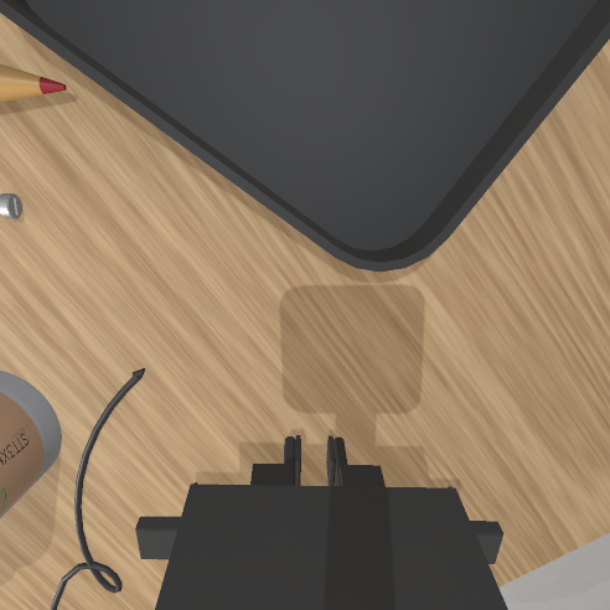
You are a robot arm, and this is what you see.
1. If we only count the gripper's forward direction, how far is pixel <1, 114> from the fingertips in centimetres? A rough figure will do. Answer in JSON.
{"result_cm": 4}
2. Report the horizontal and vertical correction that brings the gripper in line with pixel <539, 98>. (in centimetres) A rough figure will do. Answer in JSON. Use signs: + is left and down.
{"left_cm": -7, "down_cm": -13}
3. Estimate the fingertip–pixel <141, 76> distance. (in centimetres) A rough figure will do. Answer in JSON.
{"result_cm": 15}
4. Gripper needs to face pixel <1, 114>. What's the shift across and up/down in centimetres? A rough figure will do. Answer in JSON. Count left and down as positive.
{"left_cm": 12, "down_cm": -12}
